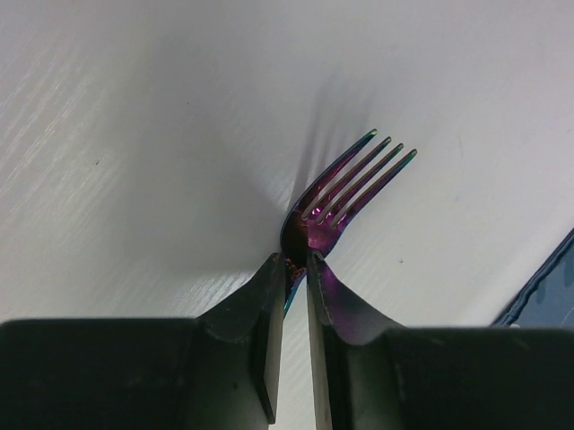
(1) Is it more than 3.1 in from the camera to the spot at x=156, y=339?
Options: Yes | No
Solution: No
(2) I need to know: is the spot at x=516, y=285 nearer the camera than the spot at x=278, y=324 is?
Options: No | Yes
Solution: No
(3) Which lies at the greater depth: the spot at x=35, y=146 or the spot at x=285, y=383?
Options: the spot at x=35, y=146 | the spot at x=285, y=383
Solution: the spot at x=285, y=383
